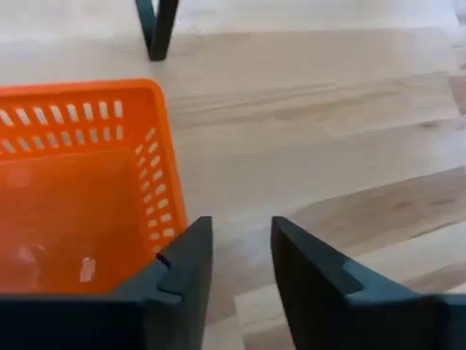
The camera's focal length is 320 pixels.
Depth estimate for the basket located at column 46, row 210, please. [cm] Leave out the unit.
17.1
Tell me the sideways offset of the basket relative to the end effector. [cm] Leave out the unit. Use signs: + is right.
-10.4
